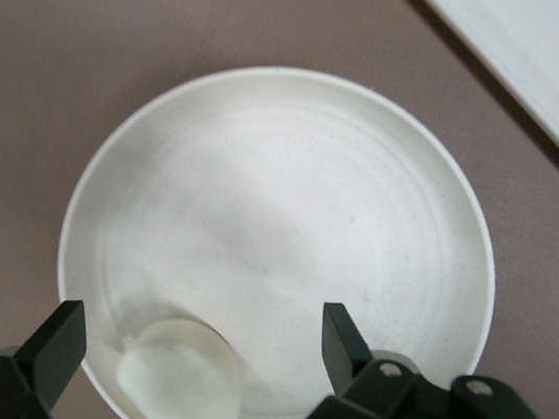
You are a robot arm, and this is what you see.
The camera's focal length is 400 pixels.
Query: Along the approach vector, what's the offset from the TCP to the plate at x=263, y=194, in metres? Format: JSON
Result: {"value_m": 0.041}
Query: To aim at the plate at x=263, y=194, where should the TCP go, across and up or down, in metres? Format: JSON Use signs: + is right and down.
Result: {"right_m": 0.027, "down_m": -0.048}
